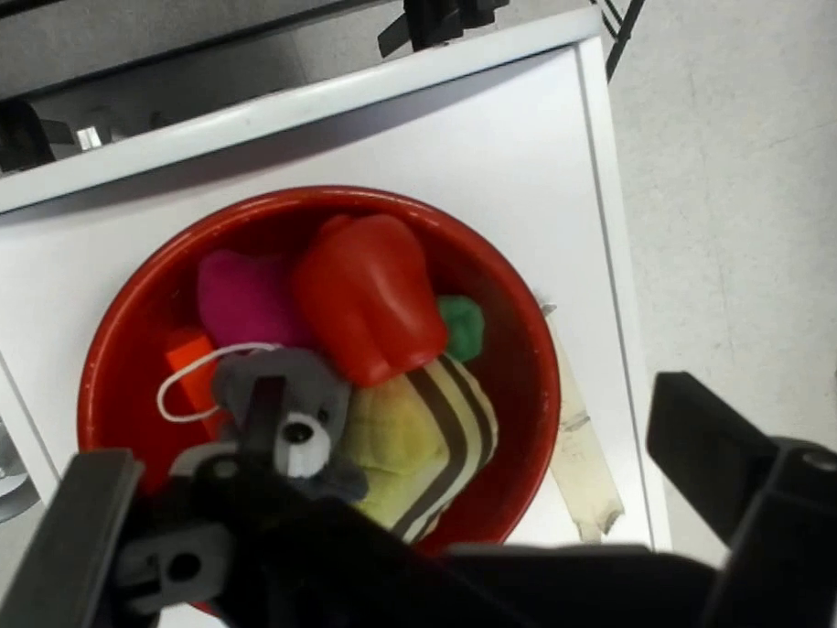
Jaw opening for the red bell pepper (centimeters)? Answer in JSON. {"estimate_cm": 3.8}
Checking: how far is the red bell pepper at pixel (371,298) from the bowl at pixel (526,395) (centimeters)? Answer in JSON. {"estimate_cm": 7.8}
